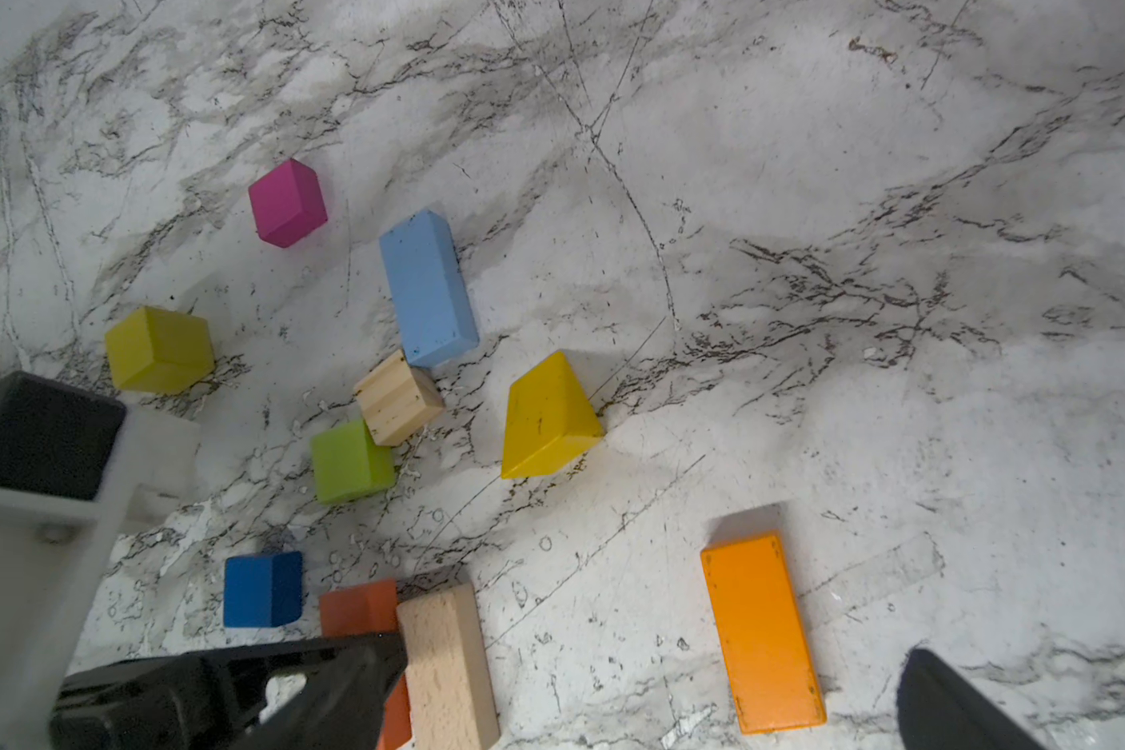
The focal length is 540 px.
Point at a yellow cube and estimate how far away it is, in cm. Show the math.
Position in the image: (158, 349)
Opposite edges: (159, 309), (159, 395)
Size in pixels = 395 - 309 = 86 px
True size ≈ 4.2 cm
Depth = focal length · true size / size in pixels = 540 · 4.2 / 86 = 26.4 cm
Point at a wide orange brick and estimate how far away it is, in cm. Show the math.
Position in the image: (764, 633)
Opposite edges: (721, 645), (802, 626)
Size in pixels = √((802 - 721)² + (645 - 626)²) = 83 px
True size ≈ 2.8 cm
Depth = focal length · true size / size in pixels = 540 · 2.8 / 83 = 18.2 cm
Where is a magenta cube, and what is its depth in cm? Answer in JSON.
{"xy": [286, 201], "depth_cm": 26.5}
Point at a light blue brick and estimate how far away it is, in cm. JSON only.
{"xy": [428, 289], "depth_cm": 23.6}
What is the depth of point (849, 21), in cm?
21.1
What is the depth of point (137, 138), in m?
0.33
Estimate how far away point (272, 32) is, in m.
0.30
